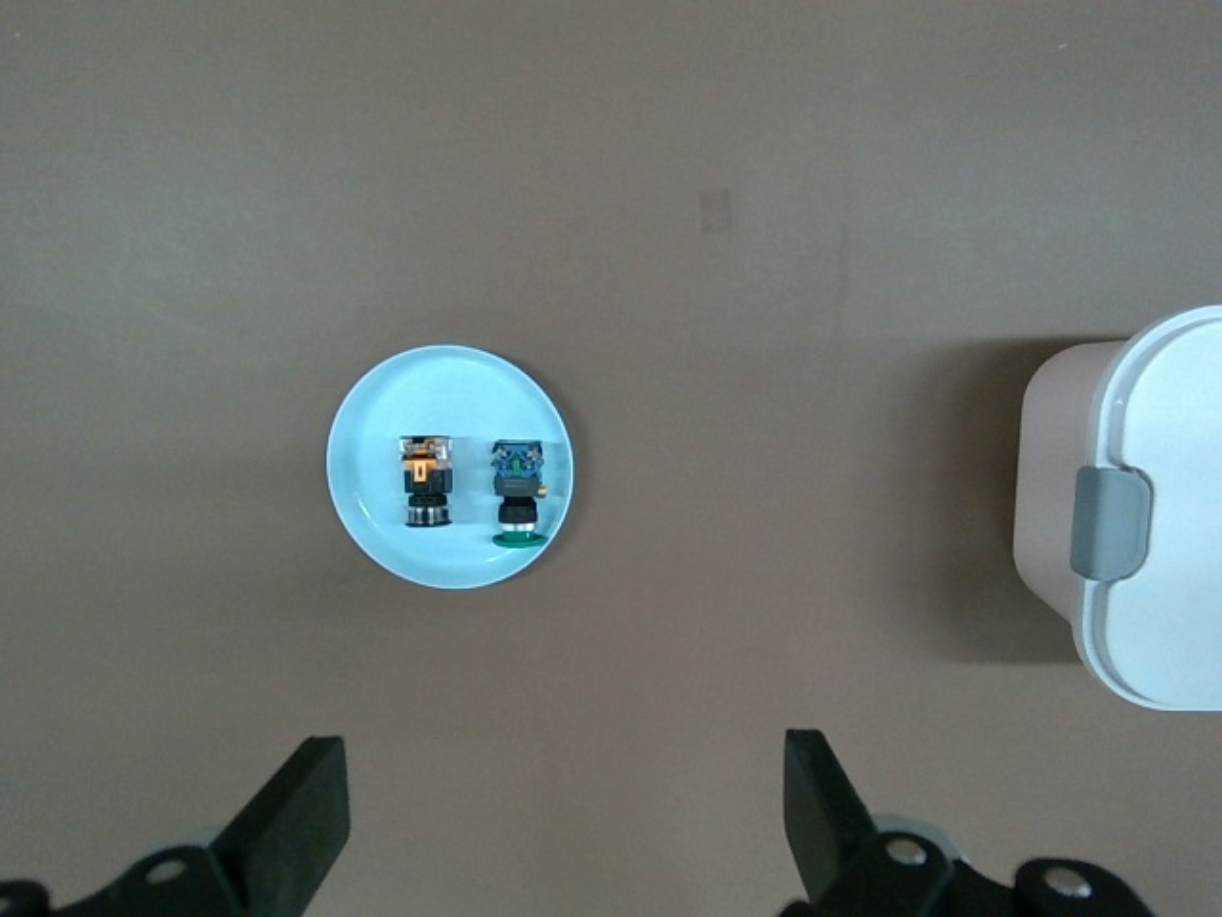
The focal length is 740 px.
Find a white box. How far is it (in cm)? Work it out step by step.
Position in the image: (1167, 518)
Edge pixels: (1117, 341), (1117, 696)
Apparent size = 696 - 341 = 355 px
True size ≈ 21.0 cm
Depth = focal length × true size / apparent size = 740 × 21.0 / 355 = 43.8 cm
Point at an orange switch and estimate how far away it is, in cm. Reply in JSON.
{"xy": [424, 478], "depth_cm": 53.3}
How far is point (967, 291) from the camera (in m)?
0.537
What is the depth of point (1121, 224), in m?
0.526
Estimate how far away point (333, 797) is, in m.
0.145
